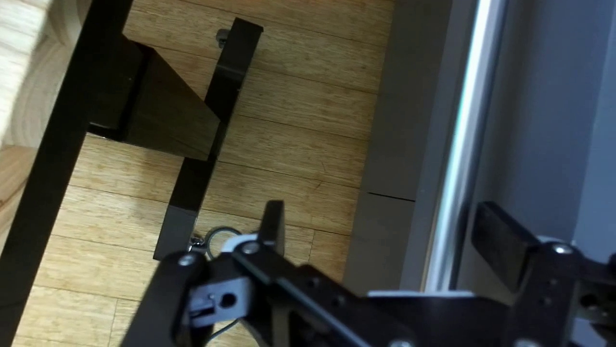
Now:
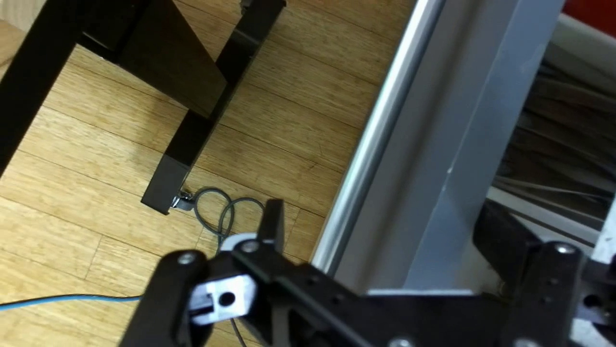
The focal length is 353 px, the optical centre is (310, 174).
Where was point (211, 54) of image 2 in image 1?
[198, 93]
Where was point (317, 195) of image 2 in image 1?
[329, 213]
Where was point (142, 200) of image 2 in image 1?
[154, 255]
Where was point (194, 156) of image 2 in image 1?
[200, 200]
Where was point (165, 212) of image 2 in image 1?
hidden
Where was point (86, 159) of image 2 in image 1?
[87, 224]
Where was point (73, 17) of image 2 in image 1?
[80, 112]
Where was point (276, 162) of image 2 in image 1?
[282, 188]
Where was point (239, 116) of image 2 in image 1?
[236, 149]
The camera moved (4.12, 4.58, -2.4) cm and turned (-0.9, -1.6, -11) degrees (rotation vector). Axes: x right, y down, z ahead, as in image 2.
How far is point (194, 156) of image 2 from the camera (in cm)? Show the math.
Same point in image 1: (200, 200)
Lens distortion: small
Corrected for the turn = (200, 200) rotated by (0.9, 1.6, 11) degrees = (208, 174)
Disparity in y = 174 - 156 = 18 px
Pixels from centre = 174 - 174 = 0 px
Depth = (focal length * move down - pixels from centre * move ahead) / disparity = (353 * 4.58 - 0 * (-2.4)) / 18 = (1616.74 - 0) / 18 = 1616.74 / 18 = 89.8 cm
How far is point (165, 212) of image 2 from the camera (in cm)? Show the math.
Same point in image 1: hidden, so can't triangulate
Estimated depth ~ 89.3 cm
